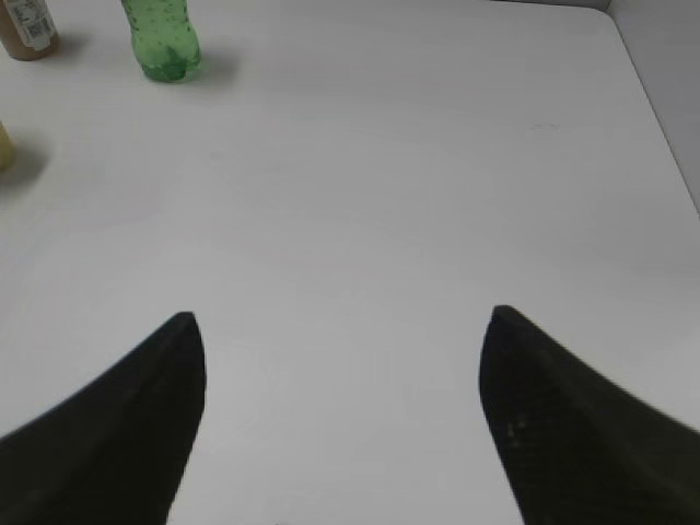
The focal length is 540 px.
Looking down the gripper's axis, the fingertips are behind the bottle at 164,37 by 0.415 meters.
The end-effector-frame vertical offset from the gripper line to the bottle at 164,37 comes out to 0.040 meters up.
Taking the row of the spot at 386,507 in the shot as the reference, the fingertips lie above it.
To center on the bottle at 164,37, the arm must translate left.
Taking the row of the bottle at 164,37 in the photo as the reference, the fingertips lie below it.
